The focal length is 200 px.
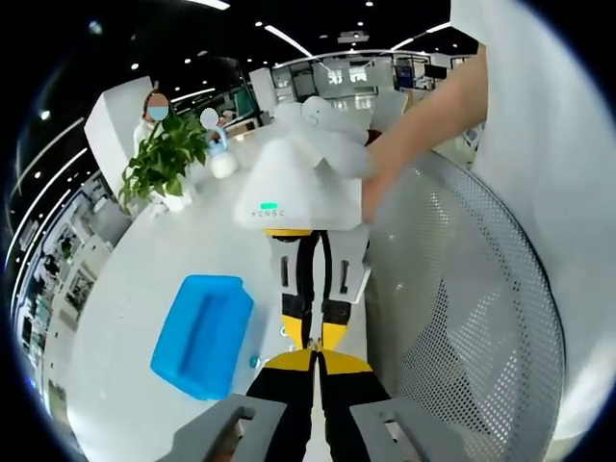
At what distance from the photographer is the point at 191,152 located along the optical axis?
0.496 meters

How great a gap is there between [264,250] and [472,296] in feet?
1.077

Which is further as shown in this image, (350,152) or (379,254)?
(379,254)

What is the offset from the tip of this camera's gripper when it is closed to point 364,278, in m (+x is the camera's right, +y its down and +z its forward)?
(0.031, -0.037, 0.038)

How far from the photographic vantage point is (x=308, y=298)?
0.599ft

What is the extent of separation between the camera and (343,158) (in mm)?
83

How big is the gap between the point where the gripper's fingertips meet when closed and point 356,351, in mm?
120

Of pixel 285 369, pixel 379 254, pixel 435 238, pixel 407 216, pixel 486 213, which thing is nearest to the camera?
pixel 285 369

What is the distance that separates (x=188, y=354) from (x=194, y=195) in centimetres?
61.6

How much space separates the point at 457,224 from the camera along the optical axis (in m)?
0.177

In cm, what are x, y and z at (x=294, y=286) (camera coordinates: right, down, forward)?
(-2.2, 3.1, 17.3)

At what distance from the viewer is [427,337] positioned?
0.614ft

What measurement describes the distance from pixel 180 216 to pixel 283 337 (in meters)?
0.599

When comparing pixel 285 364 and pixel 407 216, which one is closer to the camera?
pixel 285 364

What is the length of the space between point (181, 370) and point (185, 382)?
4.7 centimetres

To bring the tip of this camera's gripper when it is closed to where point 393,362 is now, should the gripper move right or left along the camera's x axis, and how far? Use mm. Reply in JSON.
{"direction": "right", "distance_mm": 83}

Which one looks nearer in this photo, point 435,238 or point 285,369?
point 285,369

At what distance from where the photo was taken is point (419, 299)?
0.713ft

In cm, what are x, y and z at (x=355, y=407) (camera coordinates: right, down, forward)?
(1.2, 5.2, 5.2)

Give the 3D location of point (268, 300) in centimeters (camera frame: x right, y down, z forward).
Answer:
(-7.5, 7.3, 28.7)

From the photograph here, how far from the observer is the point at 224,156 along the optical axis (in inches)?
24.85

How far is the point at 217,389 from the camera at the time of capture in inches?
6.91

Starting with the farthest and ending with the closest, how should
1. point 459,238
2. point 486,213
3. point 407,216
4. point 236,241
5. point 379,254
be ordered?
point 236,241 > point 379,254 > point 407,216 > point 459,238 > point 486,213

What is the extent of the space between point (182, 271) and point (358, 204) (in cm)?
42.4

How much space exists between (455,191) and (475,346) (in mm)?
159

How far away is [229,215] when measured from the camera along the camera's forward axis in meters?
0.482

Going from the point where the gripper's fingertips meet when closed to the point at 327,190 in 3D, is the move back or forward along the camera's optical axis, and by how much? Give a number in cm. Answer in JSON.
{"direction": "back", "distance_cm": 1.8}
